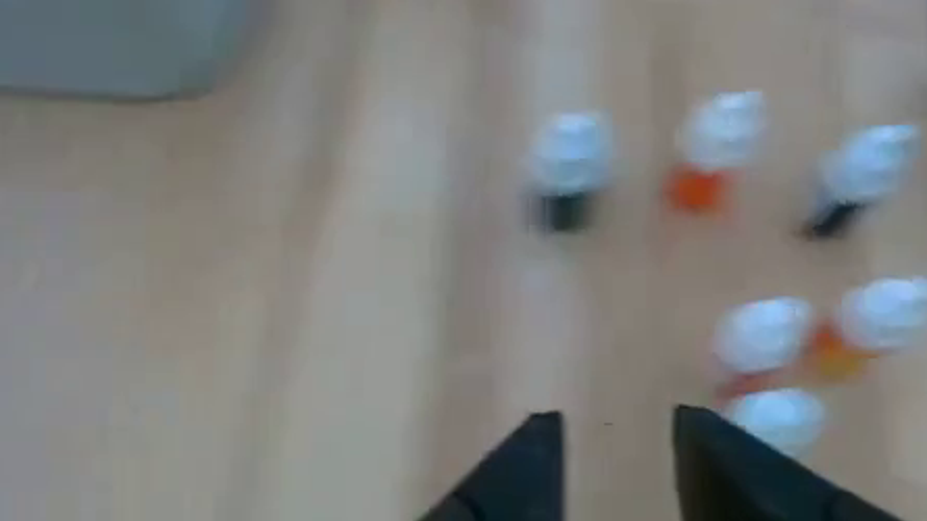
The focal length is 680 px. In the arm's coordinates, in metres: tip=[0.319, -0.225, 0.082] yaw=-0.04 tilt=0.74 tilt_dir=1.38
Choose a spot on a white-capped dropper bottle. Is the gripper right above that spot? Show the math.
White-capped dropper bottle: at (571, 151)
Where the gripper would land: (547, 487)
Error right in the image ~ 0.002 m
Error up in the image ~ 0.083 m
Image right, in the arm's axes = (cos(yaw), sin(yaw)) = (cos(-0.04), sin(-0.04)) = (0.999, -0.040)
Image up, in the arm's axes = (-sin(yaw), cos(yaw)) = (0.040, 0.999)
Move = error right * image right + error up * image up = 0.002 * (0.999, -0.040) + 0.083 * (0.040, 0.999) = (0.005, 0.083) m
New position = tip + move = (0.319, -0.225) + (0.005, 0.083) = (0.324, -0.142) m
Length of the move = sqrt(0.005**2 + 0.083**2) = 0.083 m
Lined up (within 0.02 m)? 0.083 >= 0.02, so no
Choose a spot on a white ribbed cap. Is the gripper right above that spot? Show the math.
White ribbed cap: at (765, 328)
Where the gripper would land: (547, 487)
Error right in the image ~ 0.050 m
Error up in the image ~ 0.035 m
Image right, in the arm's axes = (cos(yaw), sin(yaw)) = (cos(-0.04), sin(-0.04)) = (0.999, -0.040)
Image up, in the arm's axes = (-sin(yaw), cos(yaw)) = (0.040, 0.999)
Move = error right * image right + error up * image up = 0.050 * (0.999, -0.040) + 0.035 * (0.040, 0.999) = (0.051, 0.033) m
New position = tip + move = (0.319, -0.225) + (0.051, 0.033) = (0.370, -0.192) m
Length of the move = sqrt(0.051**2 + 0.033**2) = 0.061 m
Lined up (within 0.02 m)? 0.061 >= 0.02, so no
